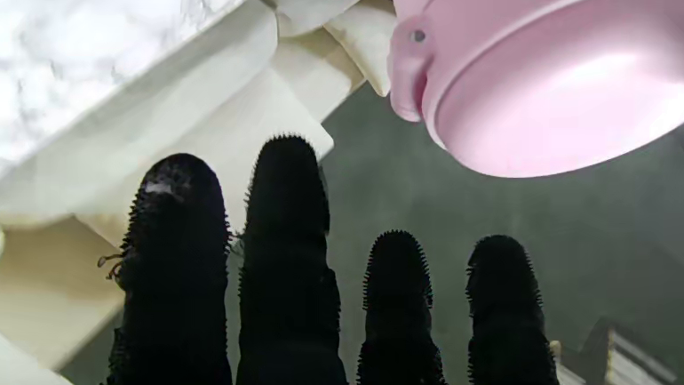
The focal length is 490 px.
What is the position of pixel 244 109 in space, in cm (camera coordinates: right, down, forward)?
(-13.1, -11.4, 67.9)

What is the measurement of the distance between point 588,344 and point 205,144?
2.051 feet

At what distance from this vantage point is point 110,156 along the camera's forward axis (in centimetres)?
58.7

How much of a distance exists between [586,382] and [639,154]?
49.7 cm

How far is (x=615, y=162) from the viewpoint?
89.6cm

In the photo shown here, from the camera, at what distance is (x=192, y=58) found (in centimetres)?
65.5

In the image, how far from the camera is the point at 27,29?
308mm

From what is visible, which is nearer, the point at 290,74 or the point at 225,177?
the point at 225,177

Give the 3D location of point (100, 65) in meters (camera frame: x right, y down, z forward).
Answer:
(-0.190, -0.102, 0.404)

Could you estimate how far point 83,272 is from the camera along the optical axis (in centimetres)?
54.8

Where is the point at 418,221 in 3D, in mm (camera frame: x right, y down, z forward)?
(121, 45, 749)

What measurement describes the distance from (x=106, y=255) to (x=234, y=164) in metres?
0.18

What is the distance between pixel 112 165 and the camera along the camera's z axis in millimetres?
586

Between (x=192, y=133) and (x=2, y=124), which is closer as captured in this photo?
(x=2, y=124)

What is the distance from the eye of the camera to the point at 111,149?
0.59 m

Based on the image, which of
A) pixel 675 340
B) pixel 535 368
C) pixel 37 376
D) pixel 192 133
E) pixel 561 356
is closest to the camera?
pixel 535 368

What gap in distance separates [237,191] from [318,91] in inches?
7.96

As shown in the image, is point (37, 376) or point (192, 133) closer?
point (37, 376)

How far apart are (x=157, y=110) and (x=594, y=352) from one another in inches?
27.64

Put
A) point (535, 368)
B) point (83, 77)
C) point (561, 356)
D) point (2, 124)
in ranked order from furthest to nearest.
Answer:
point (561, 356)
point (83, 77)
point (2, 124)
point (535, 368)

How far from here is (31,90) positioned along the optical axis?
0.36 meters

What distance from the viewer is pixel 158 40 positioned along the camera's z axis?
17.58 inches

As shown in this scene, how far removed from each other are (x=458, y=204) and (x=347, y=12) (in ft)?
1.21
